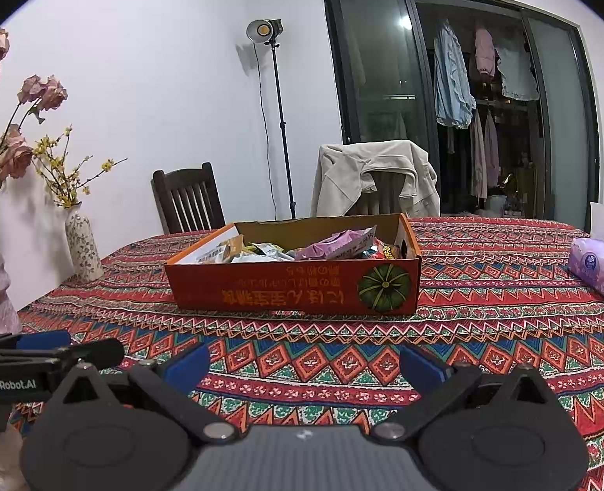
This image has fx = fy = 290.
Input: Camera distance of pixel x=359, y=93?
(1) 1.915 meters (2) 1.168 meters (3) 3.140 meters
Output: 1
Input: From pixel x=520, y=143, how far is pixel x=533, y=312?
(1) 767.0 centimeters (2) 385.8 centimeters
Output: 2
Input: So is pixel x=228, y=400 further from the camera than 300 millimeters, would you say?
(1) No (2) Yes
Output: 1
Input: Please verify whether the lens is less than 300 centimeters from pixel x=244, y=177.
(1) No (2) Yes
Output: 2
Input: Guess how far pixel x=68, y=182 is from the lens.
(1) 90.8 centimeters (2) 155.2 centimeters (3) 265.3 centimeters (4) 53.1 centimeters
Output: 4
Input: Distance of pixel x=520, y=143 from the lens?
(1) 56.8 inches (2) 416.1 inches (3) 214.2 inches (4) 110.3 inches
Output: 4
